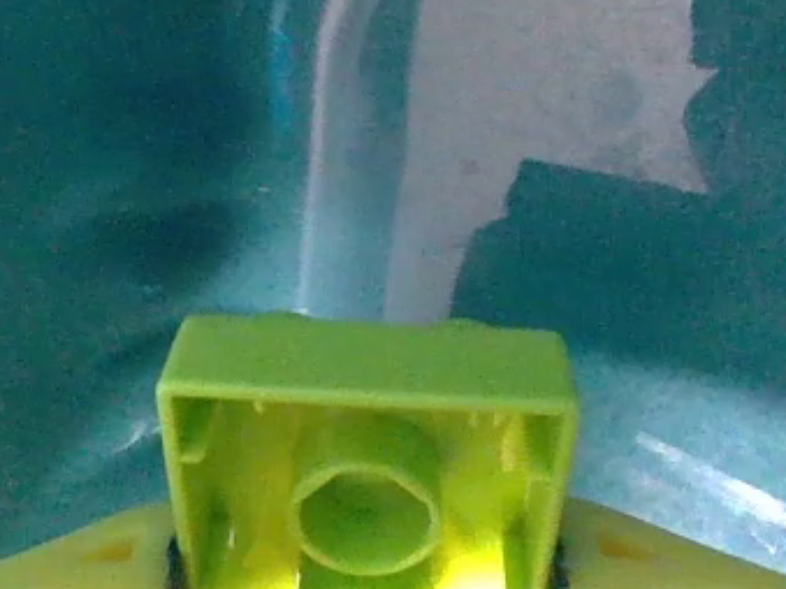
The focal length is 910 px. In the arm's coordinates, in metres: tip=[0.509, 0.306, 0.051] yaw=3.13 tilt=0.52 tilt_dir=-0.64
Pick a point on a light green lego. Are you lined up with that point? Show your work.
Light green lego: at (372, 474)
Where the gripper would land: (364, 548)
Gap right in the picture ≈ 0.007 m
Gap up in the picture ≈ 0.015 m
Picture right, in the arm's axes = (cos(yaw), sin(yaw)) = (cos(3.13), sin(3.13)) = (-1.000, 0.012)
Picture up, in the arm's axes = (-sin(yaw), cos(yaw)) = (-0.012, -1.000)
Move = gap right · picture right + gap up · picture up = 0.007 · (-1.000, 0.012) + 0.015 · (-0.012, -1.000) = (-0.007, -0.015) m
Goal = tip + move = (0.509, 0.306) + (-0.007, -0.015) = (0.502, 0.291) m
Distance to move = √((-0.007)² + (-0.015)²) = 0.017 m
Lined up (within 0.02 m)? 0.017 < 0.02, so yes
